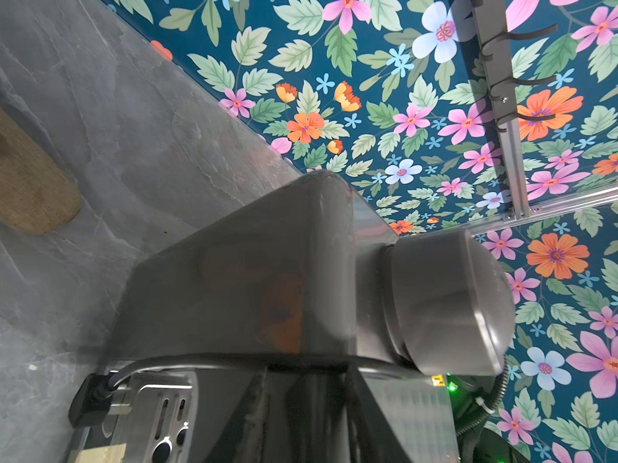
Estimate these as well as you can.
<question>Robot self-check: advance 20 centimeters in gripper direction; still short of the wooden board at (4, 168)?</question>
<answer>No</answer>
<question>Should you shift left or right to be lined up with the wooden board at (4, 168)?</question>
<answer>left</answer>
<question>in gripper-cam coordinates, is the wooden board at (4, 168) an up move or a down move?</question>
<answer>up</answer>
